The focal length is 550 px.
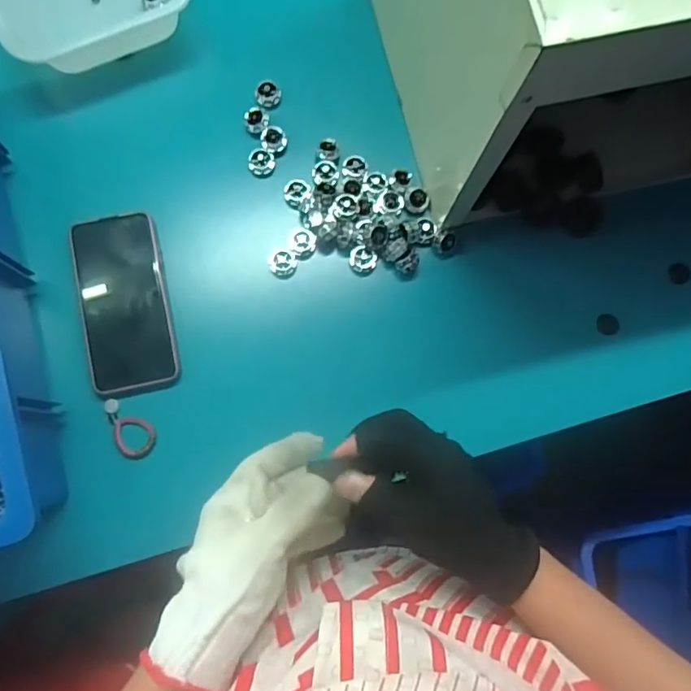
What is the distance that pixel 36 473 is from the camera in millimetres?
497

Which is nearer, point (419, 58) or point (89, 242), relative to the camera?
point (89, 242)

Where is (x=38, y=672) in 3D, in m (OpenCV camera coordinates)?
(-0.557, 0.594, 0.994)

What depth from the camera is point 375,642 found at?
0.296m

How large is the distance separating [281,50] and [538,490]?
4.366ft

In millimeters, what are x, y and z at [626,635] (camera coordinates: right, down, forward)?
(168, 173, 327)

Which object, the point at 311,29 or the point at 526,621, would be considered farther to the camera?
the point at 311,29

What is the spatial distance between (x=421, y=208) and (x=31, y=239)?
0.390 m

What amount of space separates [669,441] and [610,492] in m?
0.212

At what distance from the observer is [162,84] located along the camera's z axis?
0.592 meters

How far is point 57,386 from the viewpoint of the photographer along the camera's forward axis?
0.515 m

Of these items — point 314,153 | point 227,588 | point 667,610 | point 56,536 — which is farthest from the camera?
point 667,610

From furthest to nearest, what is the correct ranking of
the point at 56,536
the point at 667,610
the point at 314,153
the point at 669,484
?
the point at 669,484 → the point at 667,610 → the point at 314,153 → the point at 56,536

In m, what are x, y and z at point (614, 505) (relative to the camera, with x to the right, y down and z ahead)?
(0.741, 0.440, 1.509)

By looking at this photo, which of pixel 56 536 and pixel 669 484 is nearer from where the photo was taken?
pixel 56 536

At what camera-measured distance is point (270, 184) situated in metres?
0.562

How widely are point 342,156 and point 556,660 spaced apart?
1.564 feet

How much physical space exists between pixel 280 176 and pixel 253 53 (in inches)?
5.78

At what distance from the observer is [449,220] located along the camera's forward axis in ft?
1.708

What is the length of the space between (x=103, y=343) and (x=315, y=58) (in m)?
0.381

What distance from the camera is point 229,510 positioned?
0.350 m

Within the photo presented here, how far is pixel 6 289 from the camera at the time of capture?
1.692 ft

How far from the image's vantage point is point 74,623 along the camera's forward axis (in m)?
1.042
